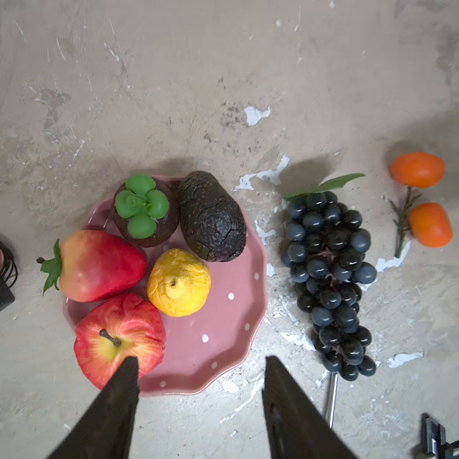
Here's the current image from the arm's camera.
<question>Which way should the camera turn, left or right, for the green-topped mangosteen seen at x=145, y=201 to still be visible after whatever is at the centre of the current view has left the frame? Return JSON.</question>
<answer>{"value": "left"}</answer>
<question>Which image half, left or right, should the arm drop a lid in so it is on the other side from the green-topped mangosteen? Return JSON.</question>
<answer>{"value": "right"}</answer>
